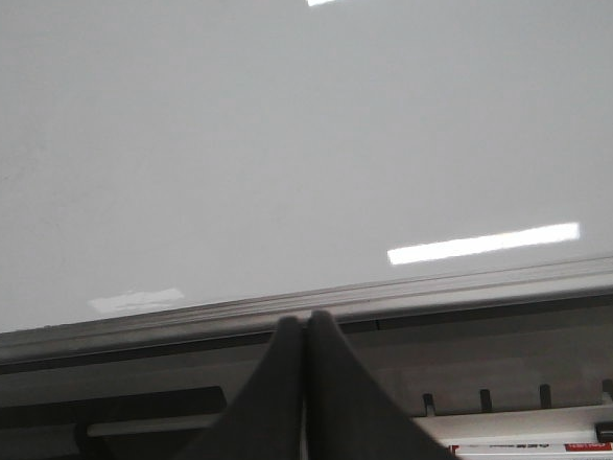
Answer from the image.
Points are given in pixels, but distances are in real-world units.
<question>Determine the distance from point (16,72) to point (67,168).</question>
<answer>9.1 cm.</answer>
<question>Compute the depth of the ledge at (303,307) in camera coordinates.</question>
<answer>31.1 cm.</answer>
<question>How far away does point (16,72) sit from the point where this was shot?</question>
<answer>38.7 cm.</answer>
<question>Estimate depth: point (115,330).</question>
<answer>34.4 cm.</answer>
